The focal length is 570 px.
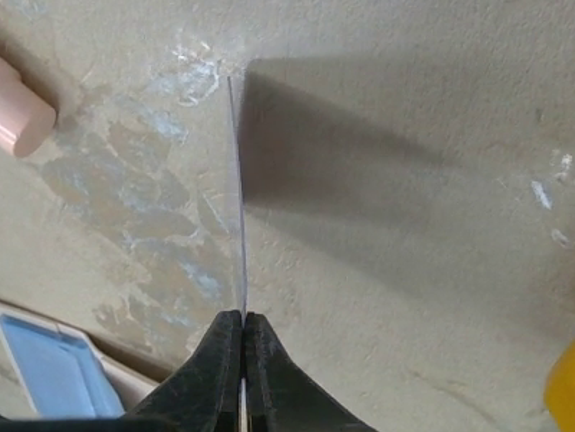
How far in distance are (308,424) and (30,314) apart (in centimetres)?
29.0

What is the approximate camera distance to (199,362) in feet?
0.335

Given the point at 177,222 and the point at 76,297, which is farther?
the point at 76,297

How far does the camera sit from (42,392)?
13.63 inches

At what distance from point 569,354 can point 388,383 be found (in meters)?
0.086

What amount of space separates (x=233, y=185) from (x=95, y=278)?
11.1 cm

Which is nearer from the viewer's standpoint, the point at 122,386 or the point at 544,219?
the point at 544,219

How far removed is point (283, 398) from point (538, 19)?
0.110 m

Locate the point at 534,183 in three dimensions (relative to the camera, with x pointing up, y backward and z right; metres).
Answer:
(0.009, -0.161, 0.068)

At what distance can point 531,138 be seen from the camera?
0.508 ft

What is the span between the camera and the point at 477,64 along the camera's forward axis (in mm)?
152

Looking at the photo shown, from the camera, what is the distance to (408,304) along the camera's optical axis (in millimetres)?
200

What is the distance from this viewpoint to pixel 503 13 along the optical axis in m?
0.143

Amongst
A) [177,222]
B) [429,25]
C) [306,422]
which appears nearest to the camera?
[306,422]

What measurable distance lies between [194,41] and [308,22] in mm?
40

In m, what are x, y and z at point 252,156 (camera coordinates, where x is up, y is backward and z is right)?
(0.020, -0.197, -0.012)

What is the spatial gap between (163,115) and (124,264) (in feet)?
0.282

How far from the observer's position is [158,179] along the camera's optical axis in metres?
0.222

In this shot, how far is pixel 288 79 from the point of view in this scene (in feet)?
0.580

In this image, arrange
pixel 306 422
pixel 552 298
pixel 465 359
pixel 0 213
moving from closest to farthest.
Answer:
pixel 306 422, pixel 552 298, pixel 465 359, pixel 0 213

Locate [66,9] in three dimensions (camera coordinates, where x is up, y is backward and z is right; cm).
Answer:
(7.3, -19.9, -7.8)

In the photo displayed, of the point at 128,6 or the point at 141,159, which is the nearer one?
the point at 128,6

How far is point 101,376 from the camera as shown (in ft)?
0.984
